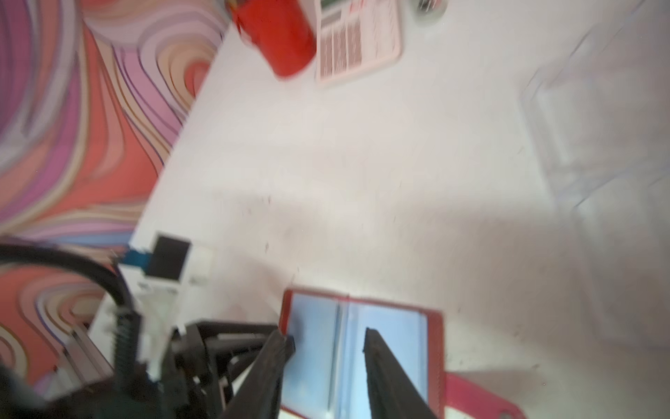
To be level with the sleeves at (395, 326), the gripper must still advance 3.1 in.
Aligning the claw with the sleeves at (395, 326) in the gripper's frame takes 2.6 in to the right and 3.6 in down.
